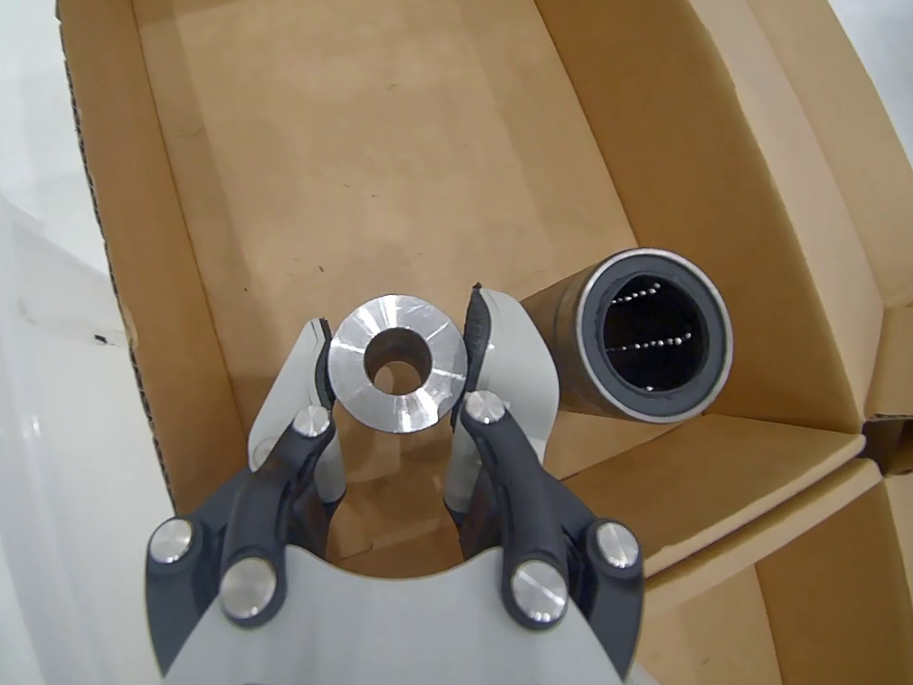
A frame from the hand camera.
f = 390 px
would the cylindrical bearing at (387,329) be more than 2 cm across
yes
